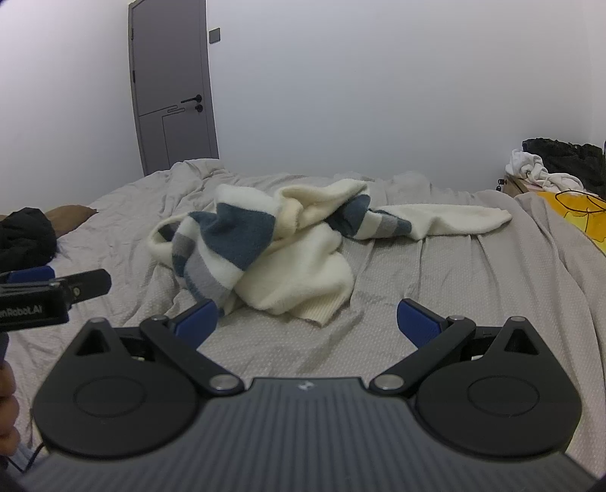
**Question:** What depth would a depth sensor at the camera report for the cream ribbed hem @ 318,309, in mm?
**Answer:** 367 mm.

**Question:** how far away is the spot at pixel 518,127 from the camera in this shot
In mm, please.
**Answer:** 882 mm.

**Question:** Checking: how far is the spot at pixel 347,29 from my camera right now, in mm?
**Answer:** 1009 mm.

